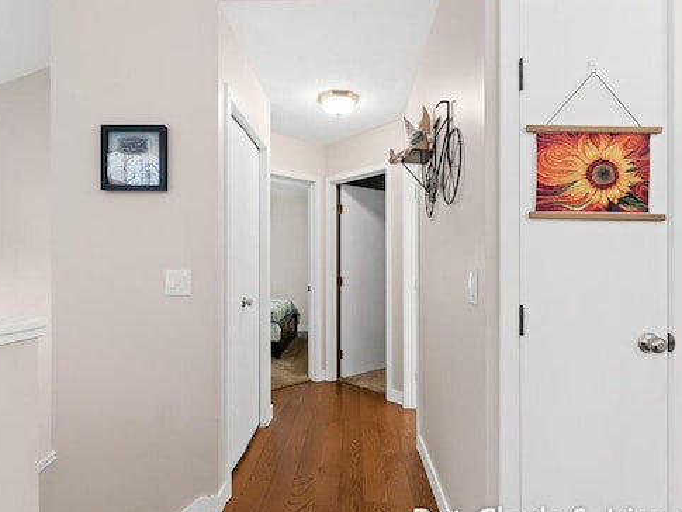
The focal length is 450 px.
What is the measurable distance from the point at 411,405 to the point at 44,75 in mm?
3732

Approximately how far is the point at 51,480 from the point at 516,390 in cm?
209

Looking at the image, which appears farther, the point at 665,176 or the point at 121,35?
the point at 121,35

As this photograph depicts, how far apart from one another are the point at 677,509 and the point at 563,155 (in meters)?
1.14

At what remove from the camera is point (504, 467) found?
53.7 inches

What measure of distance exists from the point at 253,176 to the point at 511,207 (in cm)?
201

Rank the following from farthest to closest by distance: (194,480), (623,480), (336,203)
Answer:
1. (336,203)
2. (194,480)
3. (623,480)

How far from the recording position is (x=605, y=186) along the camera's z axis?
138 centimetres

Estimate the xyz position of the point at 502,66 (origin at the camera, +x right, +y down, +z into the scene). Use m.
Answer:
(0.50, -0.58, 1.40)

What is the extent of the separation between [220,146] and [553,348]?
5.45 feet

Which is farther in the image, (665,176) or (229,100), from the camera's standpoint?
(229,100)

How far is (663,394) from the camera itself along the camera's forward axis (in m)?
1.36

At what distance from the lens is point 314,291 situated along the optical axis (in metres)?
4.30

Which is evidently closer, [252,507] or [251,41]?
[252,507]

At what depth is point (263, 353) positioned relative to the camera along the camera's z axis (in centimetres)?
324

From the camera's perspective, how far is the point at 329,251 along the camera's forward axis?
14.2 ft

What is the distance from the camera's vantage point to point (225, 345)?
2219 mm

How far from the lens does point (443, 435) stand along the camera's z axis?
206cm

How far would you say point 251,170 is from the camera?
9.64 ft

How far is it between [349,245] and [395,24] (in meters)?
2.33

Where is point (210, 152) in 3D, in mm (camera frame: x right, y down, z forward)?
(-610, -481, 2099)

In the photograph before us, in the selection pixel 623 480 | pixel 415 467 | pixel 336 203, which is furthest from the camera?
pixel 336 203

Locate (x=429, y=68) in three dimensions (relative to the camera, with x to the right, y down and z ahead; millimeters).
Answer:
(482, -1021, 2469)
